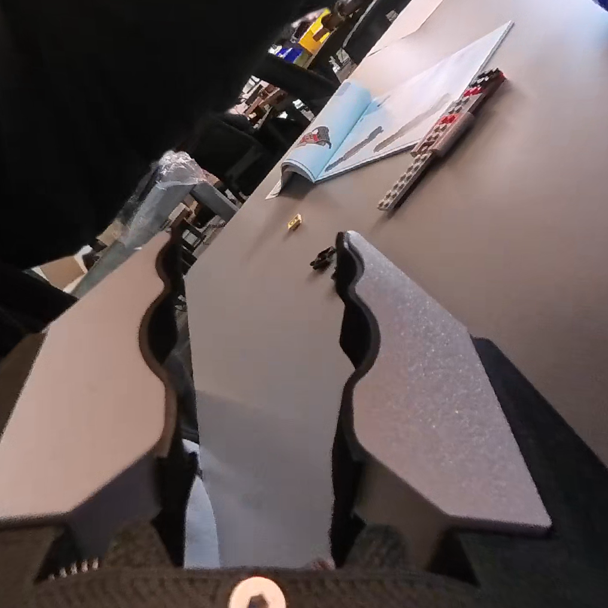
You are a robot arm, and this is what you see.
1. Hey, which is nearer the camera, the spot at (331, 353) or the spot at (390, 307)?
Options: the spot at (390, 307) | the spot at (331, 353)
the spot at (390, 307)
2. From the camera, how far is the spot at (140, 38)?
Options: 12.2cm | 21.8cm
21.8cm
3. The grey table near (556, 325) is how far from the spot at (140, 38)?
Options: 73.2cm | 21.8cm | 39.9cm | 11.9cm
21.8cm
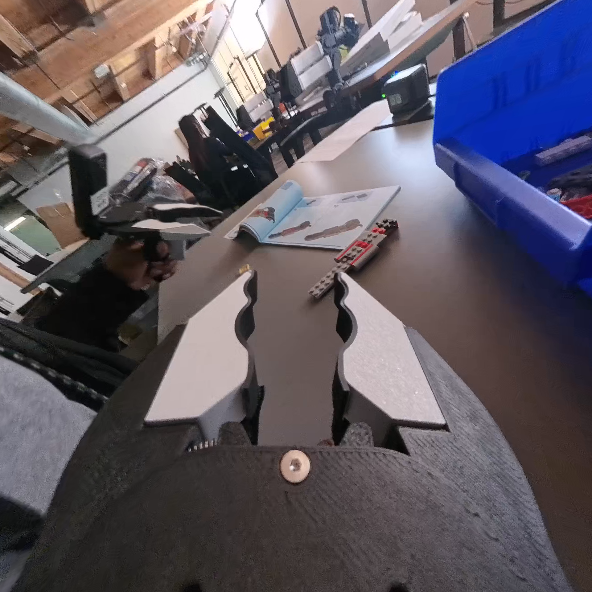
4. Hey, which is nearer the camera, the spot at (520, 348) or the spot at (464, 191)?
Options: the spot at (464, 191) | the spot at (520, 348)
the spot at (520, 348)
5. From the camera, how far is the grey-and-red studded lego strip near (354, 256)?
Options: 25.8cm | 17.4cm
25.8cm
6. The grey-and-red studded lego strip near (354, 256) is how far from the spot at (464, 191)?
Options: 34.0cm | 15.6cm | 10.6cm | 23.0cm
10.6cm
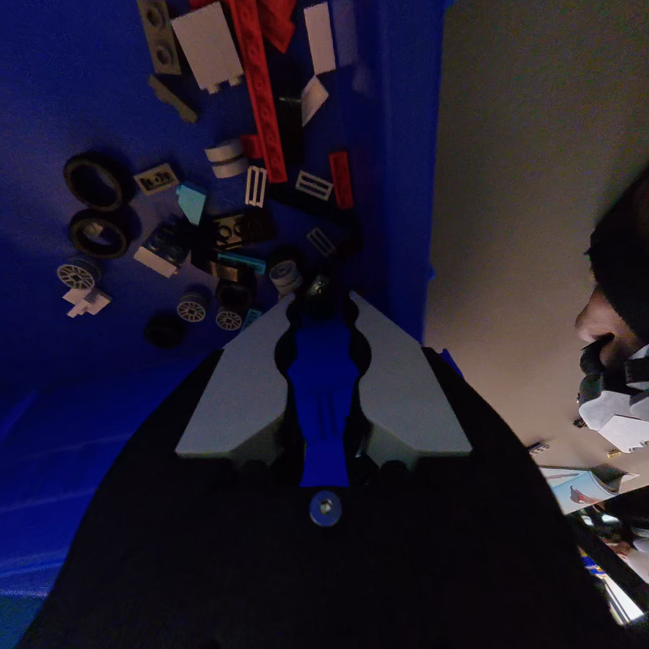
7. Hey, which is nearer the camera, the spot at (508, 375) or the long red studded plate near (261, 91)?
Options: the spot at (508, 375) | the long red studded plate near (261, 91)
the long red studded plate near (261, 91)
8. From the camera, how far is the spot at (186, 51)?
Options: 4.8cm | 28.0cm | 8.6cm | 15.5cm
8.6cm
9. The long red studded plate near (261, 91) is how far from the spot at (508, 375)?
Options: 47.5cm | 28.2cm | 134.6cm | 80.0cm
28.2cm
